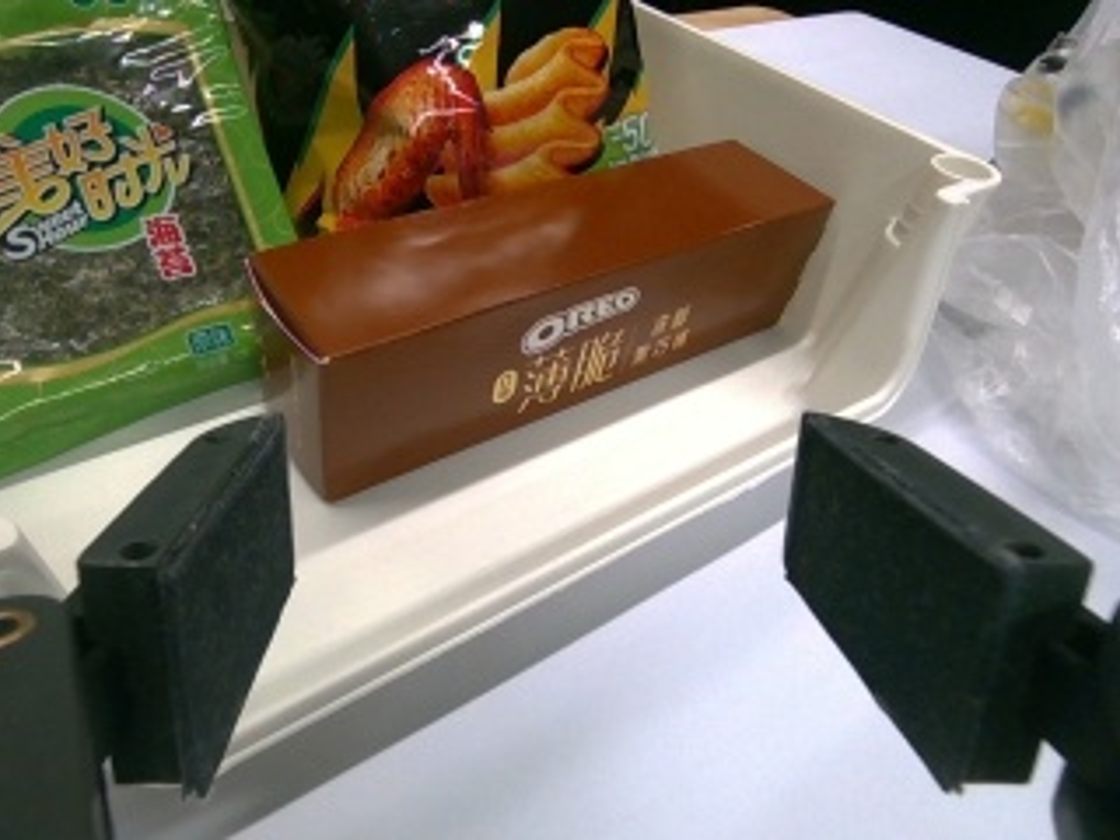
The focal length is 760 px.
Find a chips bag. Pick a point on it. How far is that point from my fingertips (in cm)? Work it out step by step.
Where the fingertips would meet: pixel (527, 470), depth ≈ 11.4 cm
Chips bag: pixel (456, 106), depth ≈ 21.9 cm
Ahead = object depth - fingertip depth = 21.9 - 11.4 = 10.5 cm
Right of the fingertips ≈ -1.2 cm
Down from the fingertips ≈ -9.8 cm
Total distance = sqrt(ahead^2 + right^2 + down^2) = sqrt(10.5^2 + (-1.2)^2 + (-9.8)^2) = 14.4 cm
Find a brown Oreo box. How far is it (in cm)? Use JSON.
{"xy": [544, 316], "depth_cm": 20.5}
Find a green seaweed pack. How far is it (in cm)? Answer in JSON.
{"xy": [50, 211], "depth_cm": 21.1}
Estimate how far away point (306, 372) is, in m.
0.181
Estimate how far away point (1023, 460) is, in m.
0.242
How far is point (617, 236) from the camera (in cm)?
22.1
